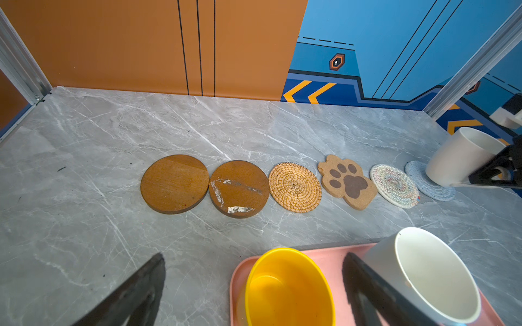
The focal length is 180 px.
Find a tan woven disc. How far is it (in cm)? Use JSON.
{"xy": [296, 190], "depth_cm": 35.0}
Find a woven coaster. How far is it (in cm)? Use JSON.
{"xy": [395, 186], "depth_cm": 39.9}
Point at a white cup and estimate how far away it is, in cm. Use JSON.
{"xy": [412, 259], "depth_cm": 23.7}
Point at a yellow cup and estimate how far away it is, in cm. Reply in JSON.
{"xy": [285, 297], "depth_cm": 23.5}
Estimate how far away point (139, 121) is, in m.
0.402
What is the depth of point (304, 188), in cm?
35.6
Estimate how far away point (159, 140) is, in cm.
37.9
